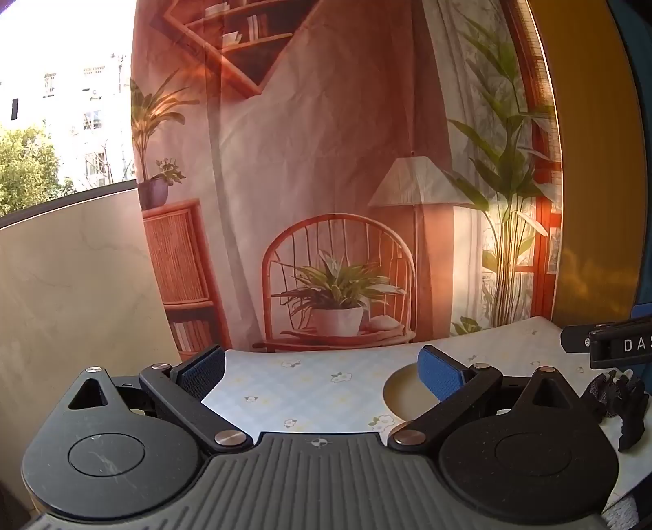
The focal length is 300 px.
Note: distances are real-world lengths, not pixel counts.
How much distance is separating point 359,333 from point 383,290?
13.9cm

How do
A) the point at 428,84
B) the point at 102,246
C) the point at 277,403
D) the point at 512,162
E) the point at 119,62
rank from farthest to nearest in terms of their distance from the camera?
the point at 119,62 → the point at 102,246 → the point at 512,162 → the point at 428,84 → the point at 277,403

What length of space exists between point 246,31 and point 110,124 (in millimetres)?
2337

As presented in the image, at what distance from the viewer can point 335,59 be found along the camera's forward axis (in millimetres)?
609

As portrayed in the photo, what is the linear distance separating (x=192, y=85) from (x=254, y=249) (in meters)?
0.482

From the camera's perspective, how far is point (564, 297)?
2.441ft

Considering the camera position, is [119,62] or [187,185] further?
[119,62]

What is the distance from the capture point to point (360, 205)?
28.58 inches

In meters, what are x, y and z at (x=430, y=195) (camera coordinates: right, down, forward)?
(0.275, -0.199, 0.710)

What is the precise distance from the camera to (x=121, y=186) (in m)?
0.867

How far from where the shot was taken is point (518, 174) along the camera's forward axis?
26.61 inches

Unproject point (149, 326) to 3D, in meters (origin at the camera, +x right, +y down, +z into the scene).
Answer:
(-0.617, 0.185, 0.979)

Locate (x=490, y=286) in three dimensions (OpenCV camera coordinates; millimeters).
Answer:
(493, 32, 783)

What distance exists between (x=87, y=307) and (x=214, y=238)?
0.531 meters

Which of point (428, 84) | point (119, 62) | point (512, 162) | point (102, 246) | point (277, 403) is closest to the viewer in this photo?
point (277, 403)

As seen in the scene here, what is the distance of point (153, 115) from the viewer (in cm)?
66.0

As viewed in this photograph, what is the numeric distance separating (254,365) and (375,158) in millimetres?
575

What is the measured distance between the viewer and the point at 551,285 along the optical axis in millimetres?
764

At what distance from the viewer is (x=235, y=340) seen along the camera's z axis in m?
0.860

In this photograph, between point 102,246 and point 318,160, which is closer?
point 318,160

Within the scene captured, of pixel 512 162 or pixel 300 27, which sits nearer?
pixel 300 27

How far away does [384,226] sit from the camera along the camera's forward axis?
739 mm

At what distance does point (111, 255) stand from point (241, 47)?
2.470ft
